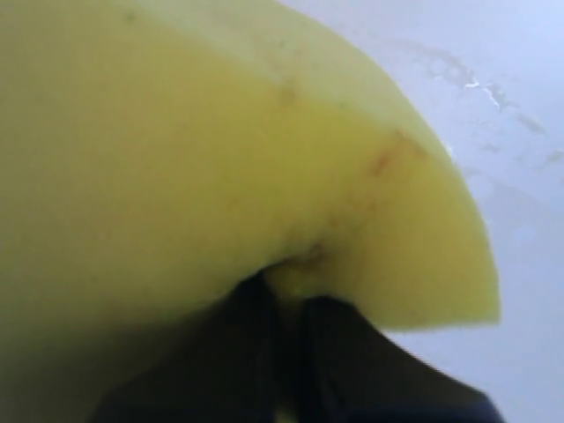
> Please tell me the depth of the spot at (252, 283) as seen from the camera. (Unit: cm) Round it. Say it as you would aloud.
Ten centimetres.
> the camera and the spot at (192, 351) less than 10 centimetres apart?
Yep.
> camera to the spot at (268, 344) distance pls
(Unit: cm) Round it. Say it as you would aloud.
Seven centimetres.
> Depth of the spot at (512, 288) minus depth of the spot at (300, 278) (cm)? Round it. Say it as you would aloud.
Five centimetres.
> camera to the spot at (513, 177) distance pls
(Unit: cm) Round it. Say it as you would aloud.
Fourteen centimetres.
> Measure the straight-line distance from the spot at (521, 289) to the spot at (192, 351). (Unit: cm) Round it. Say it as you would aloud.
Thirteen centimetres.
